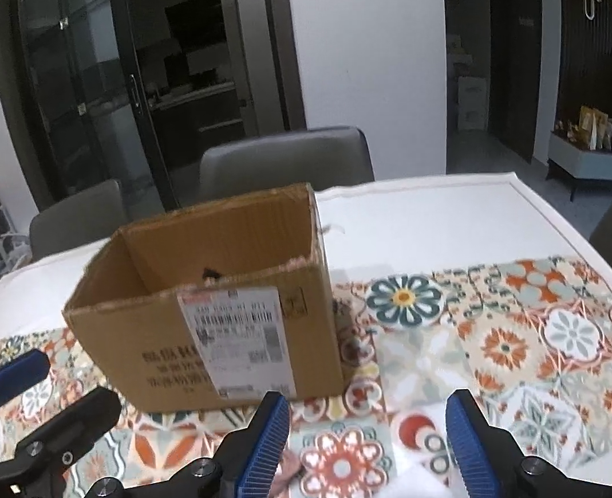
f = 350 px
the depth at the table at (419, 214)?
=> It's about 0.557 meters away.
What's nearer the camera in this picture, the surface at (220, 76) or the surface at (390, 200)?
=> The nearer one is the surface at (390, 200).
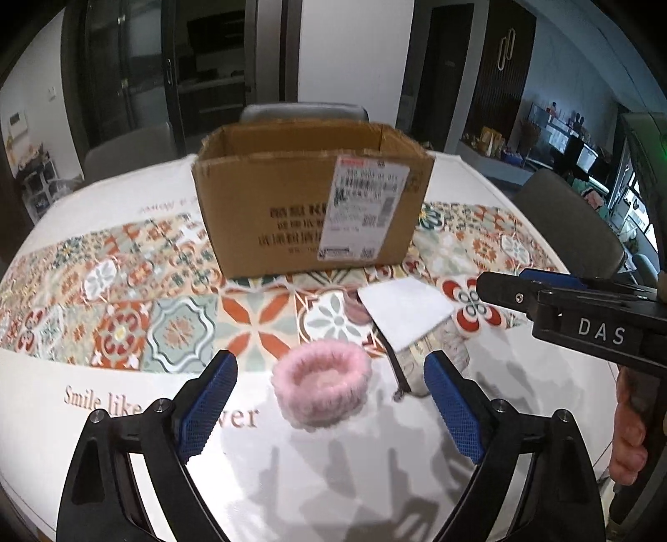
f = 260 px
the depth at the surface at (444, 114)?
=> It's about 2.264 meters away.
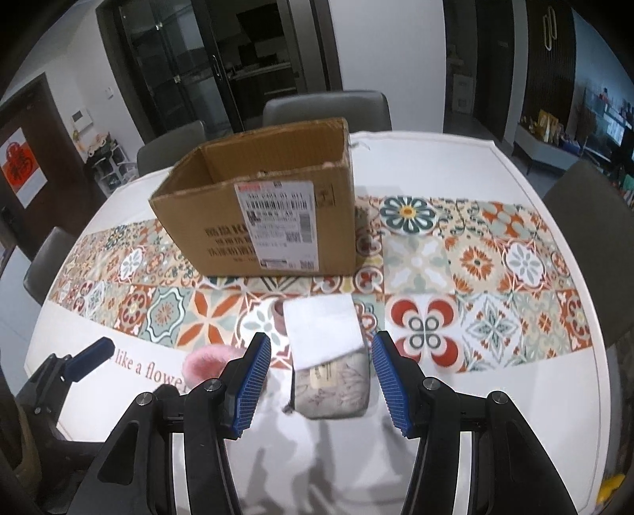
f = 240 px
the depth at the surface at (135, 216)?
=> It's about 0.529 meters away.
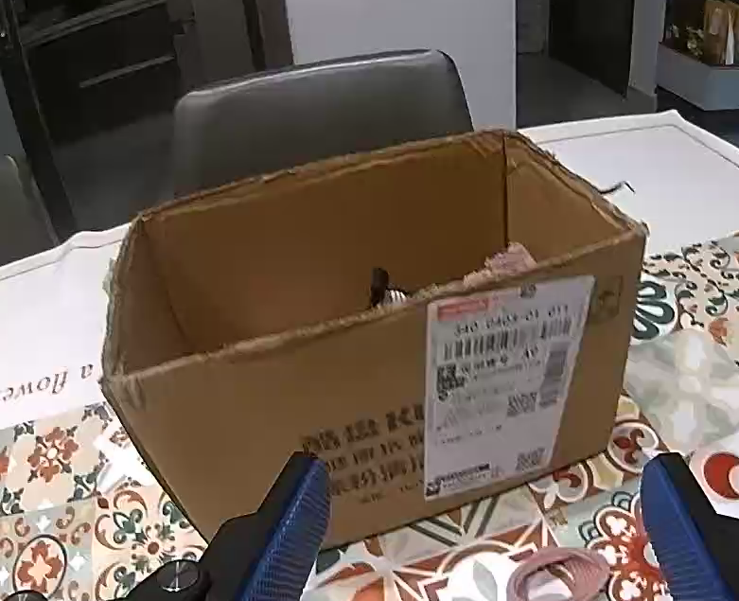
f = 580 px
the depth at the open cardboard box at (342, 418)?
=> It's about 0.237 meters away.
